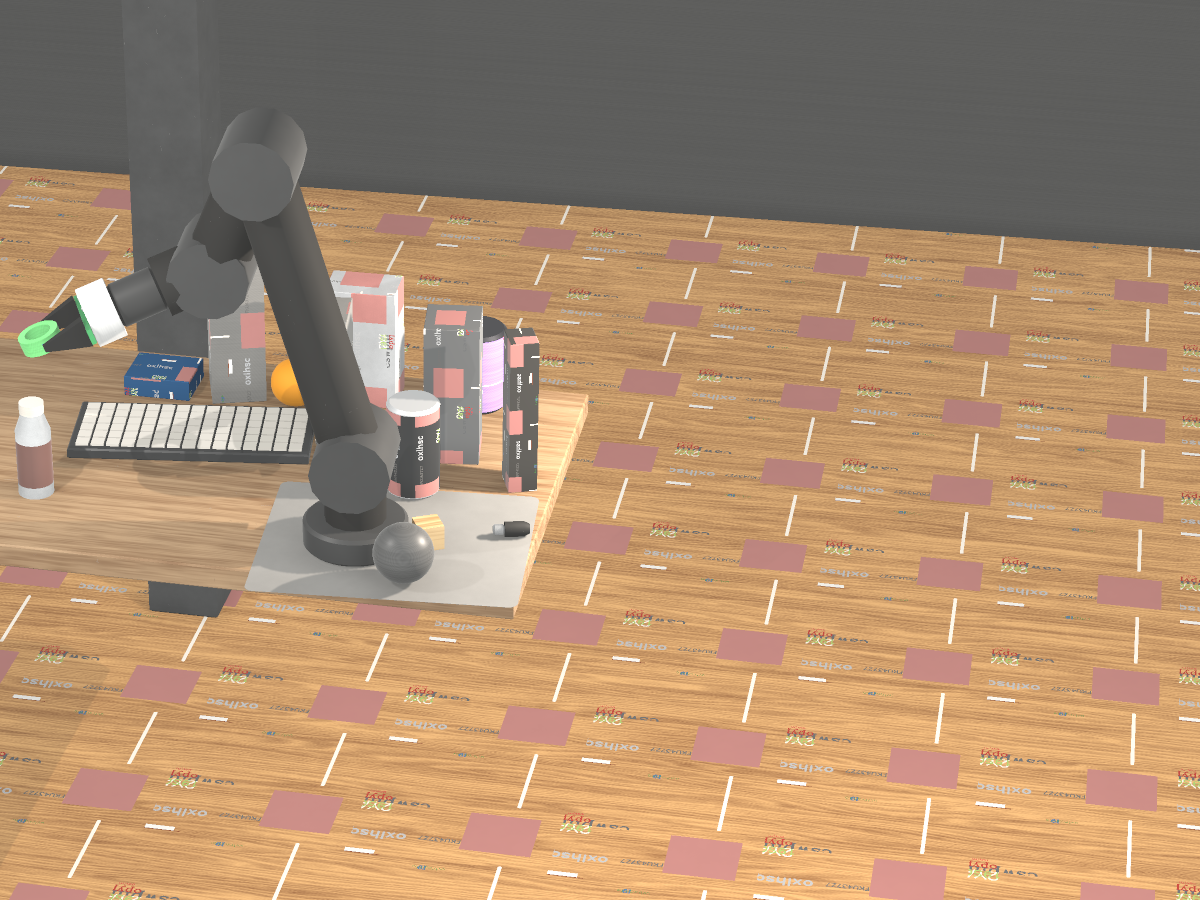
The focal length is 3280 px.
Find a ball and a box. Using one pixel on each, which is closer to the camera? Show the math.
Ball: pixel (403, 552), depth ≈ 379.6 cm
Box: pixel (163, 376), depth ≈ 423.6 cm
Comparison: 379.6 < 423.6
Answer: ball
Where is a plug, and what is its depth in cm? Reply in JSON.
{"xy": [512, 529], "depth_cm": 393.3}
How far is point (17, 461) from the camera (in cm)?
398.4
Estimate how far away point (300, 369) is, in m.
3.79
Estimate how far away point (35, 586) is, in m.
5.49
